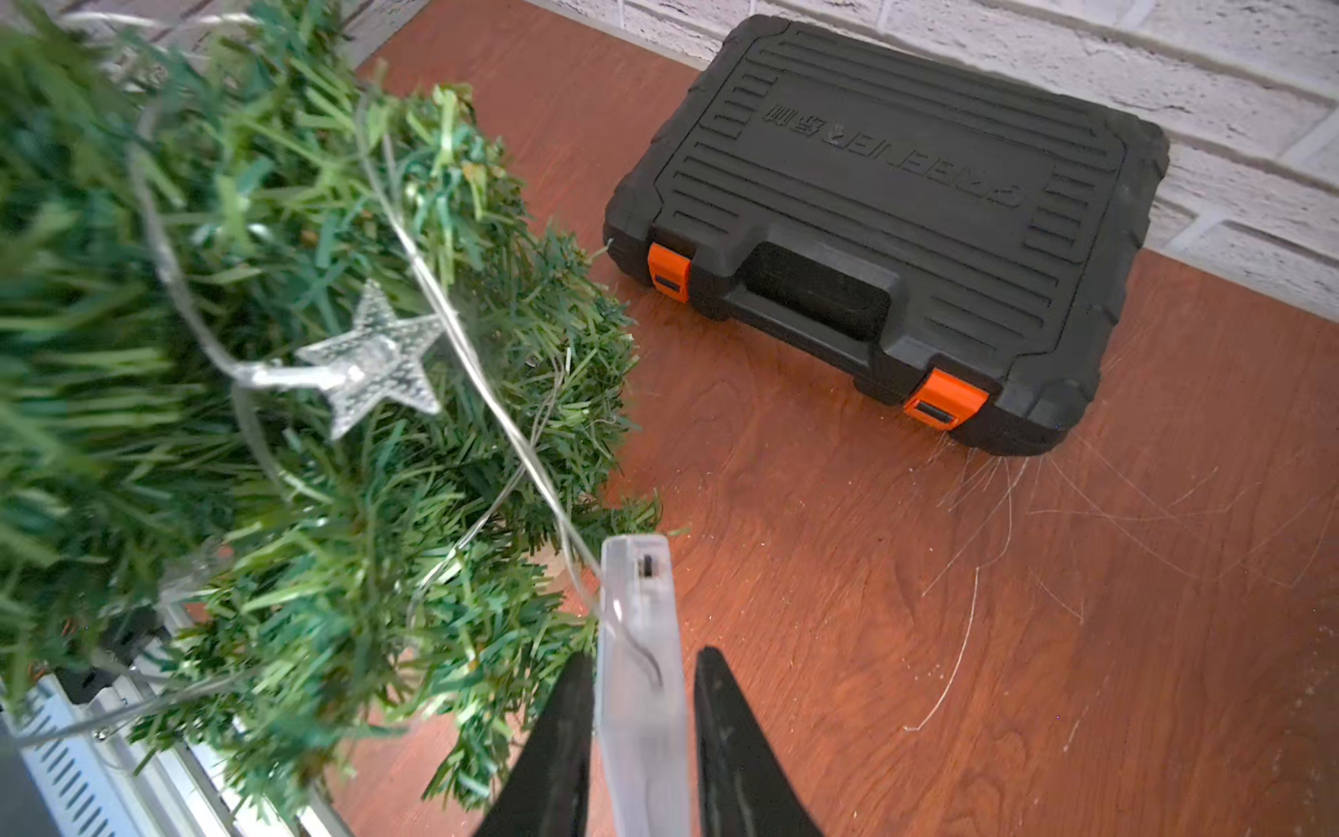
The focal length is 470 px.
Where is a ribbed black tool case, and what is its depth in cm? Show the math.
Location: (899, 207)
Edges: (645, 153), (1122, 303)
Span in the image = sqrt((1122 - 645)**2 + (303 - 153)**2) = 500 px
Actual span ~ 34.3 cm
Depth = focal length * actual span / span in the image = 470 * 34.3 / 500 = 32.2 cm
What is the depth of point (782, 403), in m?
0.381
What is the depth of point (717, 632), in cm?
33.2
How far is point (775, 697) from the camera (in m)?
0.315
